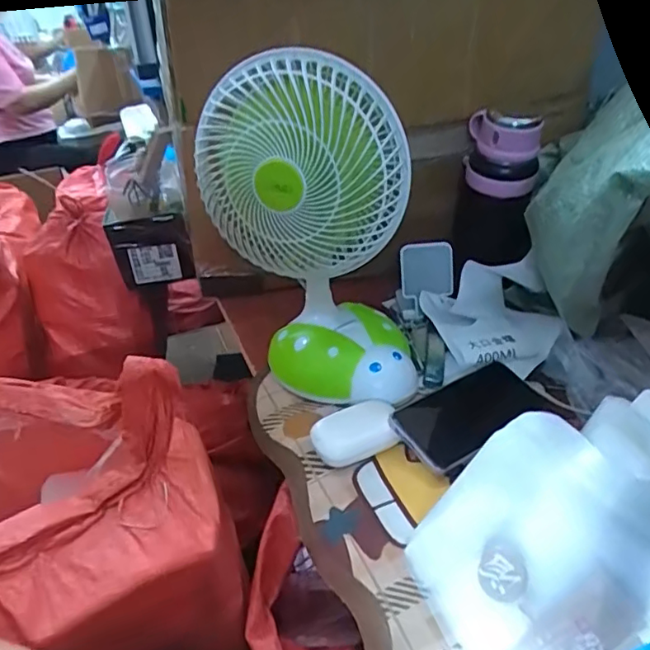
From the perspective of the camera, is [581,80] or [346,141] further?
[581,80]

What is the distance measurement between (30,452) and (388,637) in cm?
39.2

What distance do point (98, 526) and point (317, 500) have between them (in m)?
0.183

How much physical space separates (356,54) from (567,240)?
0.336 metres

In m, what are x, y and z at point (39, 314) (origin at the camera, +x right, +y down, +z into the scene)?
(-0.493, -0.018, 0.989)

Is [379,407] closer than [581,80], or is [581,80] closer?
[379,407]

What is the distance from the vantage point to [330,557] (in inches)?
18.92

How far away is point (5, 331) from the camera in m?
0.898

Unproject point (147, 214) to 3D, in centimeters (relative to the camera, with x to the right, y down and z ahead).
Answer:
(-25.2, -15.6, 81.3)

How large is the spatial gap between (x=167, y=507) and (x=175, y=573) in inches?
2.01

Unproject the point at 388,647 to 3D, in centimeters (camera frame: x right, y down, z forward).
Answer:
(4.5, 22.9, 40.8)

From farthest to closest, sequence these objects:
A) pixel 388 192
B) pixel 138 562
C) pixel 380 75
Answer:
pixel 380 75, pixel 388 192, pixel 138 562

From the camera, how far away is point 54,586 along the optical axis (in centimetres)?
42.4

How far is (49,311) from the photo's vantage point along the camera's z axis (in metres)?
0.983

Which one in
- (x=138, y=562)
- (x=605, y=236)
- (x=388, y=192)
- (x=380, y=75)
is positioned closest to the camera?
(x=605, y=236)

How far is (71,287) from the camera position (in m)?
0.937

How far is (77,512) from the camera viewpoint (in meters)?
0.453

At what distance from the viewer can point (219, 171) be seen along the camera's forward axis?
53.3 cm

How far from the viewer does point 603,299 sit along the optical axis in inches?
24.44

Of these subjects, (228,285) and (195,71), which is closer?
(195,71)

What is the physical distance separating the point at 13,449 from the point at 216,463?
288 mm

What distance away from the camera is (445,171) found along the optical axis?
70.4 cm

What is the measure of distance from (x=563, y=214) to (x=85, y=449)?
498 millimetres
